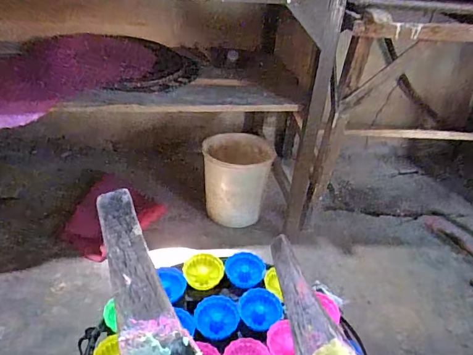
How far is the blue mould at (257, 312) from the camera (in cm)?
56.2
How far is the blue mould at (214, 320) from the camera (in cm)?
54.5
